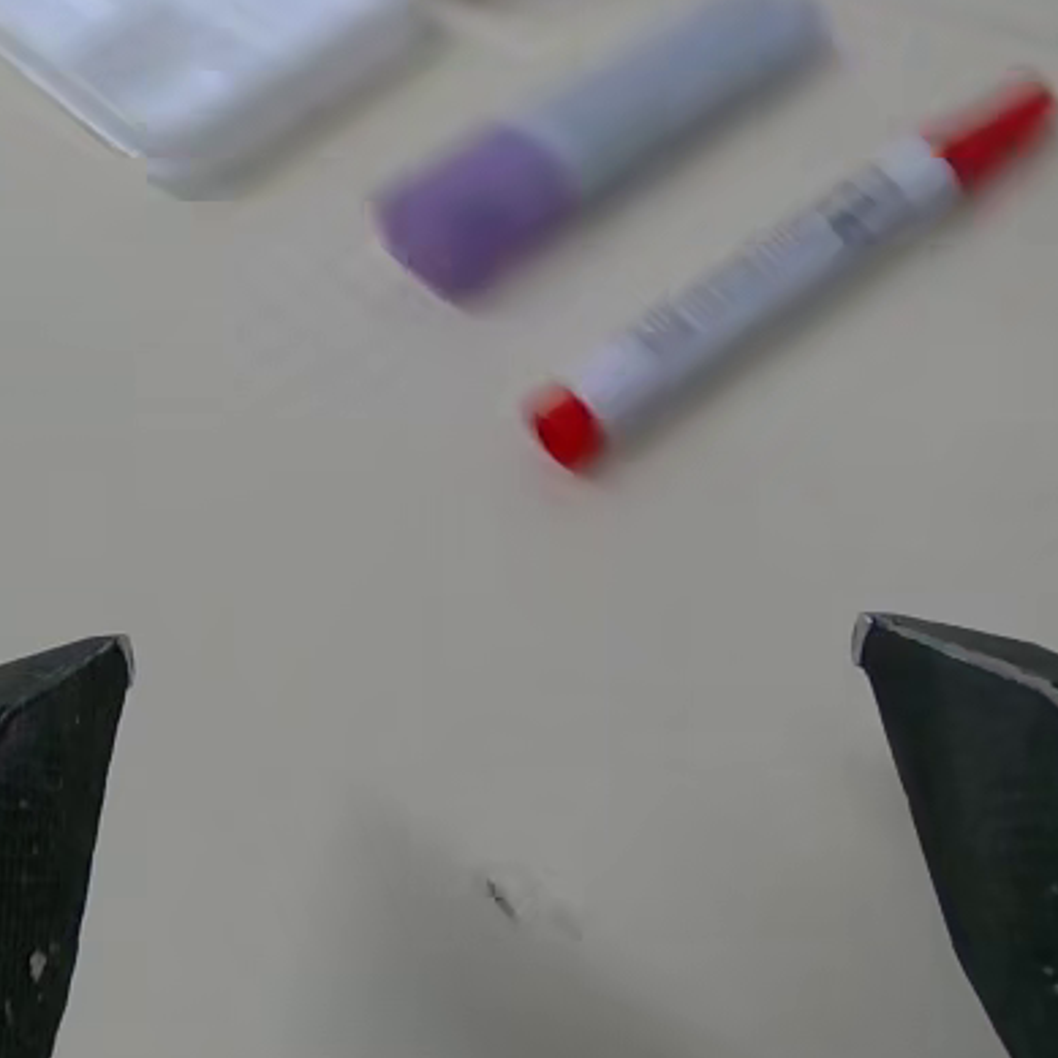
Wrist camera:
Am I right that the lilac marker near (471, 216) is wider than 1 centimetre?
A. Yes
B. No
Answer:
A
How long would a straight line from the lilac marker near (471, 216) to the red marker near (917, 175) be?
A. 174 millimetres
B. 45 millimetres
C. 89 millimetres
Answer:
C
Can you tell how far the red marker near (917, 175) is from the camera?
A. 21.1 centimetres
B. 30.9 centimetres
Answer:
A
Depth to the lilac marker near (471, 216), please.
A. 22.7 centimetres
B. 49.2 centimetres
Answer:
A
